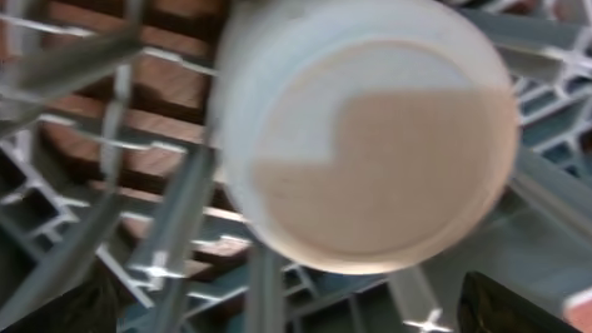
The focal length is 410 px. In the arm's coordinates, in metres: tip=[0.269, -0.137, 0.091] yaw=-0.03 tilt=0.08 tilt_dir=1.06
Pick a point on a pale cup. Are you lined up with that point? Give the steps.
Pale cup: at (364, 113)
Going straight down, the gripper lands at: (272, 161)
Offset right in the picture ≈ 0.018 m
Offset up in the picture ≈ 0.047 m
Picture right, in the arm's axes = (cos(yaw), sin(yaw)) = (cos(-0.03), sin(-0.03)) = (1.000, -0.030)
Picture up, in the arm's axes = (-sin(yaw), cos(yaw)) = (0.030, 1.000)
Move = offset right · picture right + offset up · picture up = 0.018 · (1.000, -0.030) + 0.047 · (0.030, 1.000) = (0.019, 0.046) m
New position = tip + move = (0.269, -0.137) + (0.019, 0.046) = (0.288, -0.091) m
Distance to move = √(0.019² + 0.046²) = 0.050 m
Lined up (within 0.02 m)? 0.050 ≥ 0.02, so no
